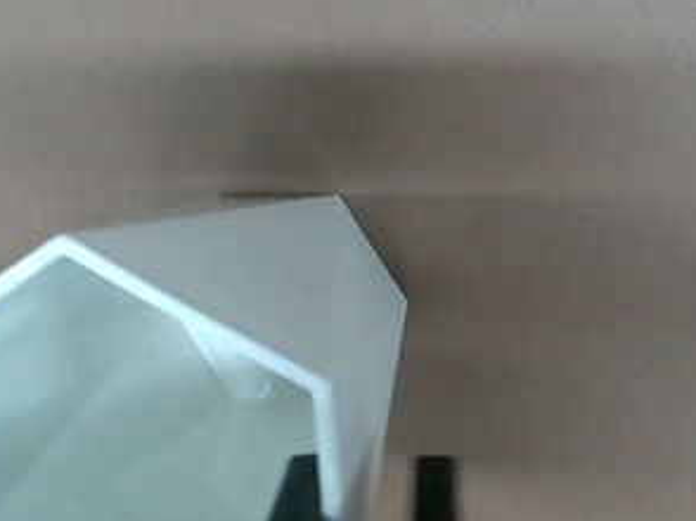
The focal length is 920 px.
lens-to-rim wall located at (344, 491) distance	14.1 cm.
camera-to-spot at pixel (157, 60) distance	23.0 cm.
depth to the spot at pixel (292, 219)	20.1 cm.
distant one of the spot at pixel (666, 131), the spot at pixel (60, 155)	The spot at pixel (60, 155).
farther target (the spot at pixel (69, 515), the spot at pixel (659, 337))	The spot at pixel (659, 337).
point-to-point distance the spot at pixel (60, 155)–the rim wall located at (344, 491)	14.0 cm.
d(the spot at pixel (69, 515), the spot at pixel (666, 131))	15.0 cm.
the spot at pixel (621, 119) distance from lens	20.8 cm.
